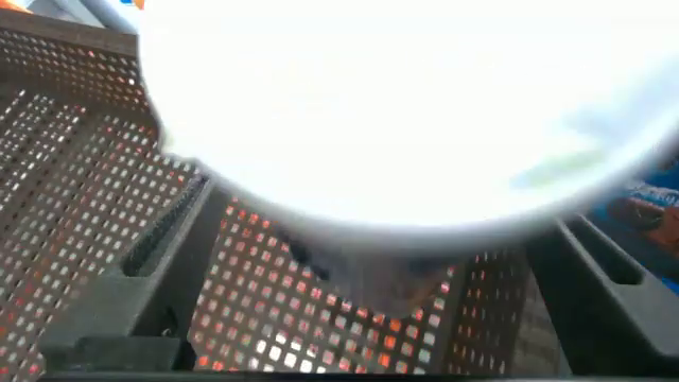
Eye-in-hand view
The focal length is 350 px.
> Is pixel 52,28 more distant from the camera than 10 centimetres? True or false?
True
> Where along the depth axis is pixel 150,124, counting from the camera? A rough figure will do.
Looks like 33 centimetres.
> Please tell me the depth of pixel 675,258 as seen from the camera. A rough figure will do.
That's 40 centimetres.
